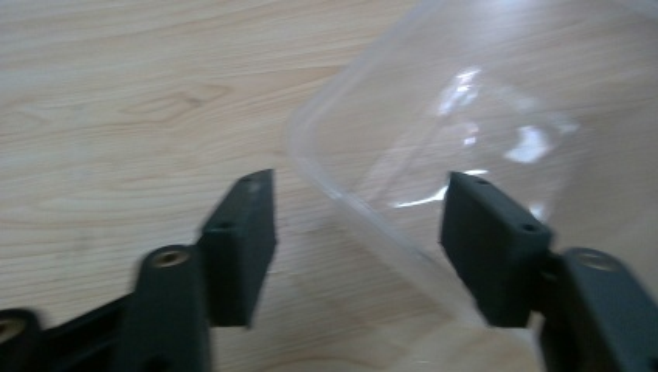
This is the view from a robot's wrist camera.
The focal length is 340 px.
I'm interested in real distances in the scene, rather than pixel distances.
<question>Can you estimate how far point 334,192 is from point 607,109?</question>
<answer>17.3 centimeters</answer>
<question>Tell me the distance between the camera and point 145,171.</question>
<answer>16.9 centimeters</answer>
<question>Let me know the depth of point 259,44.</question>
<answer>21.2 centimeters</answer>
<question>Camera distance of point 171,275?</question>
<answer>6.4 centimeters</answer>
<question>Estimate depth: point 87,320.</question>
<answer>6.5 centimeters</answer>
